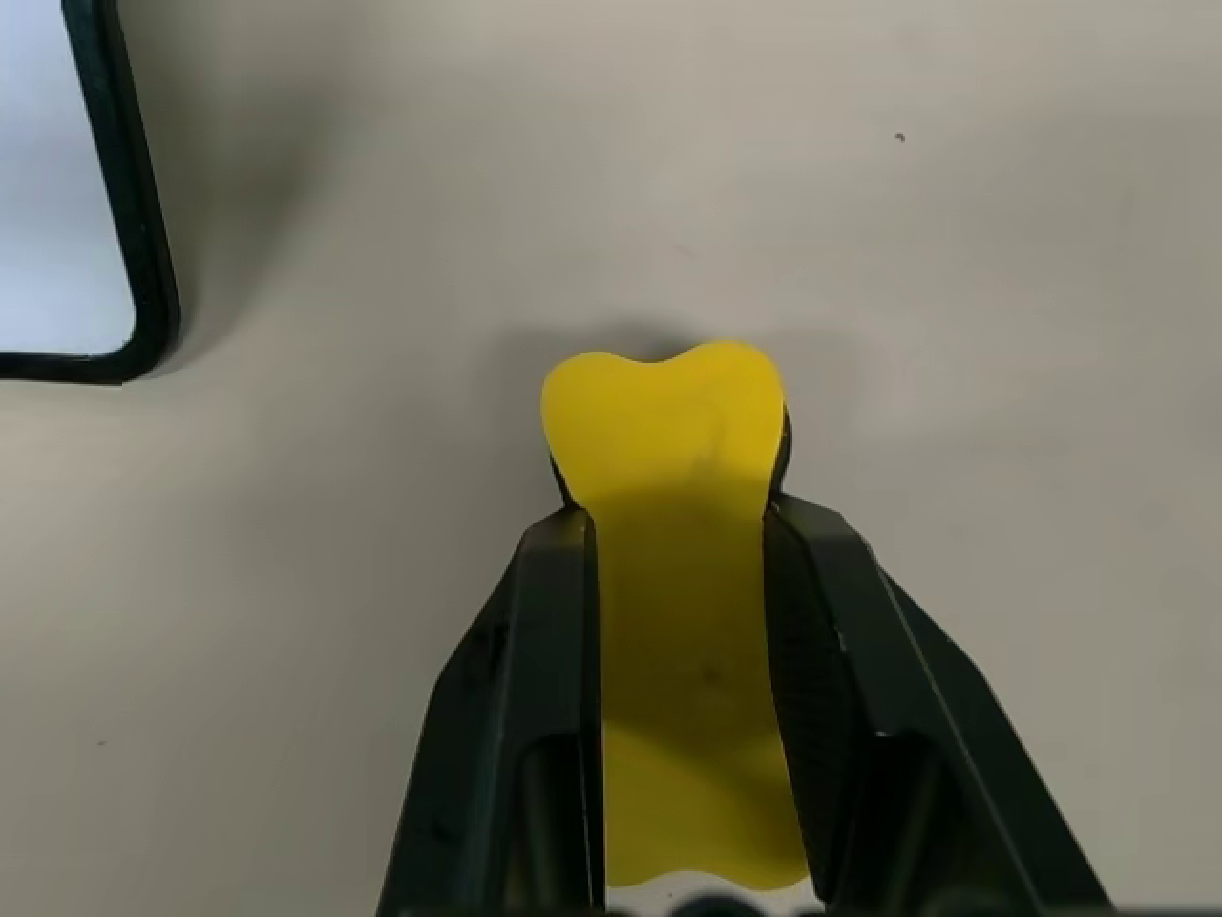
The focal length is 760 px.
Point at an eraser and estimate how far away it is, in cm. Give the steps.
Position in the image: (673, 629)
Endpoints: (663, 360), (683, 873)
Size in pixels = √((683 - 663)² + (873 - 360)²) = 513 px
Physical size ≈ 6.1 cm
Distance = focal length × physical size / size in pixels = 760 × 6.1 / 513 = 9.0 cm
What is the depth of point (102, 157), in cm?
9.2
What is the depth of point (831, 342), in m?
0.112
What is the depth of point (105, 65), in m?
0.086
